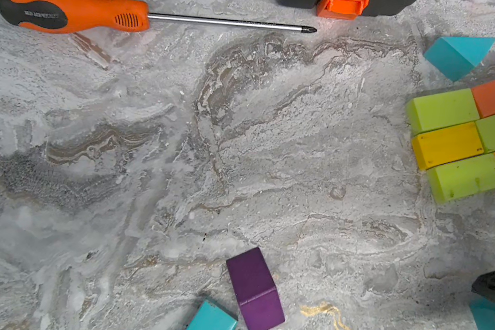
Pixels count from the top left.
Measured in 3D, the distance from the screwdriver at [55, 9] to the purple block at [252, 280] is 24.8 cm.
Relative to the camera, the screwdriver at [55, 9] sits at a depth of 25.2 cm.
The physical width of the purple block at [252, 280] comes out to 2.9 cm.
